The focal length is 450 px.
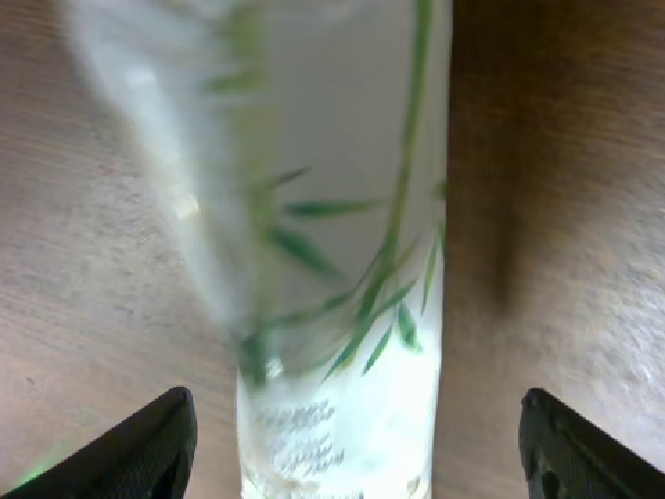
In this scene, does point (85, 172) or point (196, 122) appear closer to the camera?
point (196, 122)

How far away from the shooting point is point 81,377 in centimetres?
21.0

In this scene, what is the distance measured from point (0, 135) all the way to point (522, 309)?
15.8 centimetres

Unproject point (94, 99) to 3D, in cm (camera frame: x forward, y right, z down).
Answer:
(11.8, -6.1, -3.9)

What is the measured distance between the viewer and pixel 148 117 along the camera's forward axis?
11.0 cm

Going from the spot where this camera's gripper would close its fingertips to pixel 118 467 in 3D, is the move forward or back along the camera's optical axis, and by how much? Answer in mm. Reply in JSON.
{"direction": "back", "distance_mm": 27}

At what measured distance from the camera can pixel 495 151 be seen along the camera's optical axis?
86mm

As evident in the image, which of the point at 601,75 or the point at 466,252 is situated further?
the point at 466,252

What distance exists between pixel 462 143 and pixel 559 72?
2.1cm

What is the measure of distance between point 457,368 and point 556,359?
0.99 inches

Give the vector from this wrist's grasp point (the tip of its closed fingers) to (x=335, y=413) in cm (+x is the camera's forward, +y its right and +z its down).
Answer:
(1.8, -0.3, 0.6)

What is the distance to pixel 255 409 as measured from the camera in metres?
0.118

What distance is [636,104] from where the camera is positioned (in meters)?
0.073

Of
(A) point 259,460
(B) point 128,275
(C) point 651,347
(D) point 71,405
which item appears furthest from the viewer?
(D) point 71,405

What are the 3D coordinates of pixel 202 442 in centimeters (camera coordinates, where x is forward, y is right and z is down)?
(20.1, -5.7, 8.6)

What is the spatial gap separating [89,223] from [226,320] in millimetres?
54

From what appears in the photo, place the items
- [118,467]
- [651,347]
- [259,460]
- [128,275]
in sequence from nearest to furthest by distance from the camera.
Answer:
1. [118,467]
2. [651,347]
3. [259,460]
4. [128,275]

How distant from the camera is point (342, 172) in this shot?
9.1 centimetres

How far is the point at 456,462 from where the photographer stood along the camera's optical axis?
0.143 metres

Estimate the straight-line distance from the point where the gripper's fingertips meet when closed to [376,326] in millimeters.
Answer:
20

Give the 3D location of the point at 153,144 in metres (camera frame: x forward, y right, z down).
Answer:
(0.117, -0.046, -0.027)

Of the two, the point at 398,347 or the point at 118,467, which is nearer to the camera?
the point at 118,467

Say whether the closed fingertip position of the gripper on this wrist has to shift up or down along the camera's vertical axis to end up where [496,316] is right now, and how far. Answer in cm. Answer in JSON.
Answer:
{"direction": "up", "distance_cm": 1.8}

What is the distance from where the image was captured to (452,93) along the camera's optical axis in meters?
0.084

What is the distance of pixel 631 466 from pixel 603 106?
2.27 inches

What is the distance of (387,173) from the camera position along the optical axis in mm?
90

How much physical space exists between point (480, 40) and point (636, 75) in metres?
0.026
